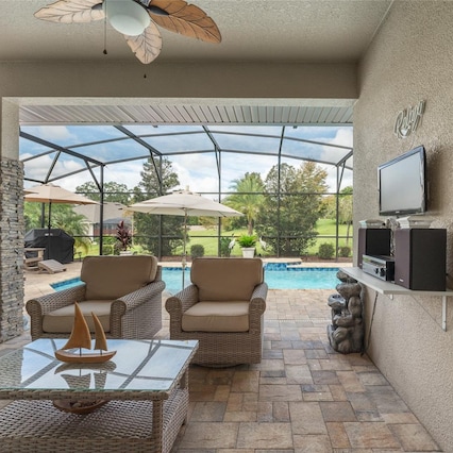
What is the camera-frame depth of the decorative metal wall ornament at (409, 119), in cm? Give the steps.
Edges: (418, 101), (405, 138)
Actual size across the line of sight ≈ 28.3 cm
Size in the image = √((418 - 405)² + (138 - 101)²) = 39 px
Focal length ≈ 340 px
Distance from the camera = focal length · actual size / size in the image = 340 · 28.3 / 39 = 246.7 cm
